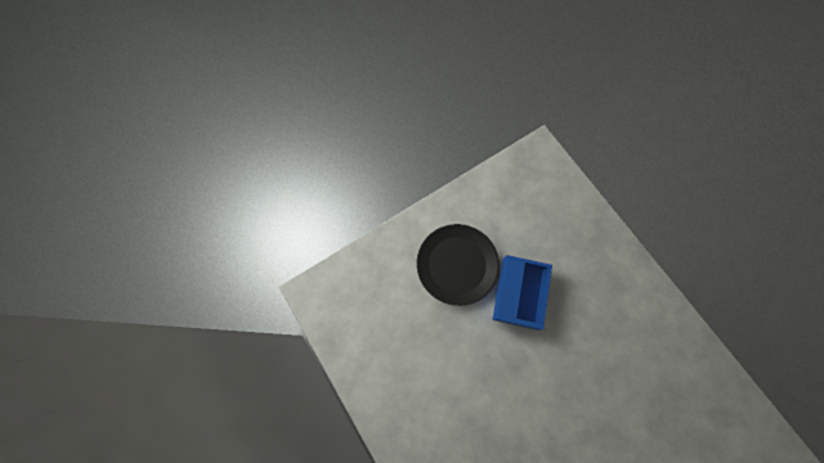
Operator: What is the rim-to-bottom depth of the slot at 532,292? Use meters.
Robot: 0.04
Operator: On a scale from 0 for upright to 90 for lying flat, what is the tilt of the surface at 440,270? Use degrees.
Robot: 90
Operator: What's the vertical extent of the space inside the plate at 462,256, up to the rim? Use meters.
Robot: 0.01
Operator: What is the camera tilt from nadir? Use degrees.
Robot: 15
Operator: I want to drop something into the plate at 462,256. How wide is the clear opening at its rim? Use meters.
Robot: 0.16
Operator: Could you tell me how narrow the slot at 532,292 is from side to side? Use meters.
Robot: 0.05
